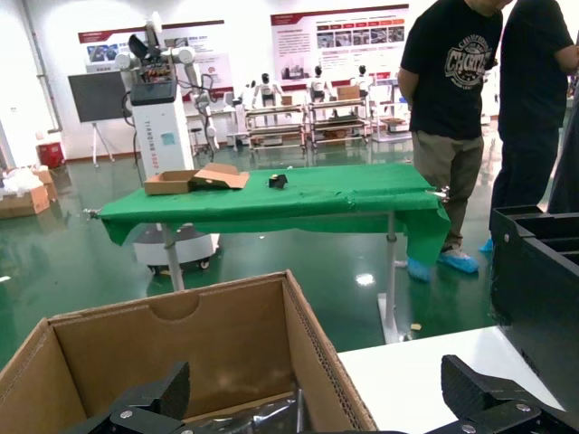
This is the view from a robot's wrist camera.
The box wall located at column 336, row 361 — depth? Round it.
About 24 centimetres

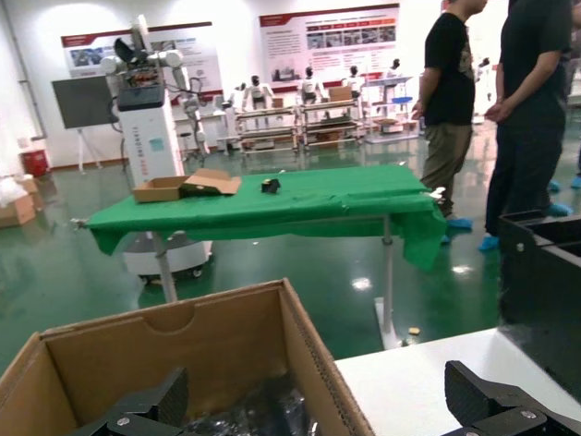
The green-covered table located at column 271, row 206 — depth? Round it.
About 119 centimetres

